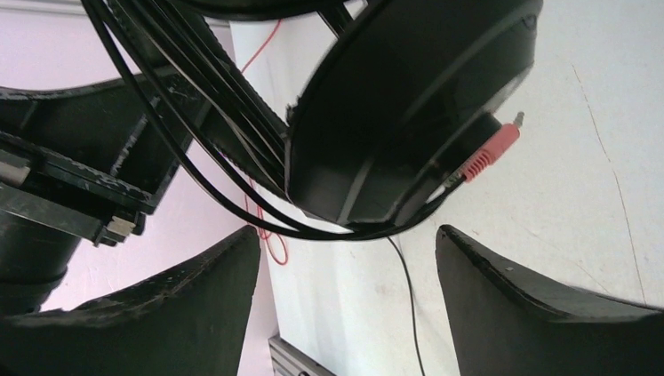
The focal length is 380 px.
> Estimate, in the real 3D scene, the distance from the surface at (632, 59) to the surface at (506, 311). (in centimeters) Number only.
21.7
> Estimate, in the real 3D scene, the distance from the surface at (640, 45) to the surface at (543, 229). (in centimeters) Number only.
13.2
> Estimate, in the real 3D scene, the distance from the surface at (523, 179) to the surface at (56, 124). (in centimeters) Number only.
29.0
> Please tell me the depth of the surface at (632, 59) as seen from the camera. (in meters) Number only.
0.213
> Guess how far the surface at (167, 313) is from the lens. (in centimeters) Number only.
7.7
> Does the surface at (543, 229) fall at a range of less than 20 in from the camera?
Yes
